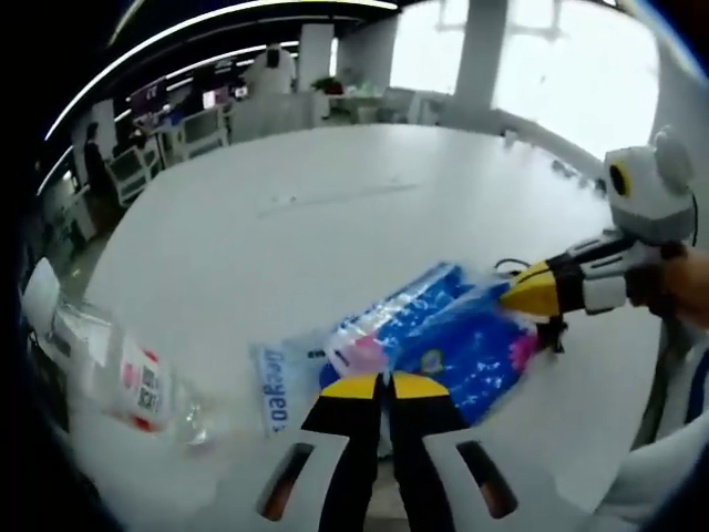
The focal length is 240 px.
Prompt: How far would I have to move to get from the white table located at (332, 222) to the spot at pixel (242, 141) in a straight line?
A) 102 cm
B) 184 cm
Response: A

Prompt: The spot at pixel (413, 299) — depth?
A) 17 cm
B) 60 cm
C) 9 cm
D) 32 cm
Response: A

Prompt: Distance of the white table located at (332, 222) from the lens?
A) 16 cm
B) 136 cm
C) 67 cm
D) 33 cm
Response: D

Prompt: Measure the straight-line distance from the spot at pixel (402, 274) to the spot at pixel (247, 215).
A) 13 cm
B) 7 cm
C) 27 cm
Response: C

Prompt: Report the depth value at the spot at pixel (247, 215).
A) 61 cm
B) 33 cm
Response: B

